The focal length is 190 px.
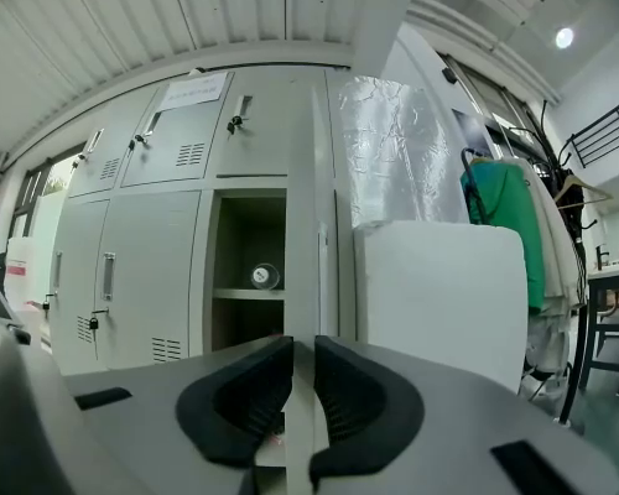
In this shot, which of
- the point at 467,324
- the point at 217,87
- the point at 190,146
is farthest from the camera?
the point at 217,87

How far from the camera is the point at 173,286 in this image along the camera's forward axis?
0.321 meters

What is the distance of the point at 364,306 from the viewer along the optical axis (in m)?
0.313

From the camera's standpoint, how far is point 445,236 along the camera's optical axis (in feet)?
1.091

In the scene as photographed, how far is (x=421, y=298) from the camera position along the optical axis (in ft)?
1.015

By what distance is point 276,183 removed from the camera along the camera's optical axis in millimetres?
379

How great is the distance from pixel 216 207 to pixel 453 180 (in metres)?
0.723

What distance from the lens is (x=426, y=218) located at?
492mm

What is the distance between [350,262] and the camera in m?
0.359

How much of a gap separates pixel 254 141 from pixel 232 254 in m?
0.284

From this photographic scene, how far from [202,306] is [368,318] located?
0.997 ft

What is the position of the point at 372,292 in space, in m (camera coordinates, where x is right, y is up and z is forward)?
(0.105, -0.077, 0.305)

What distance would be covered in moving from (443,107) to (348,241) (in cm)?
171.9

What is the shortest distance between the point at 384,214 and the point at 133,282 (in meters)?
0.626

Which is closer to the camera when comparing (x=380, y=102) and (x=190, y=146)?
(x=190, y=146)

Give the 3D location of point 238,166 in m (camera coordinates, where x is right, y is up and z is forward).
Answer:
(-0.157, 0.179, 0.379)

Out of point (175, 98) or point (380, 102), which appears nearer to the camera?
point (175, 98)

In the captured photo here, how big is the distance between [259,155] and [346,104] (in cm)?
40.3

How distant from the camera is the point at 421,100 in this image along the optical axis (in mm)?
595

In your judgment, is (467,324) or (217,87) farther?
(217,87)

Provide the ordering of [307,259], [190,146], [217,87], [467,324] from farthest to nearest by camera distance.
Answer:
[217,87]
[190,146]
[467,324]
[307,259]

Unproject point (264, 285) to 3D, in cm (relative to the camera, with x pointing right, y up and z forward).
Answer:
(-9.4, -7.9, 38.3)

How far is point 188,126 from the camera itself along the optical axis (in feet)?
1.297
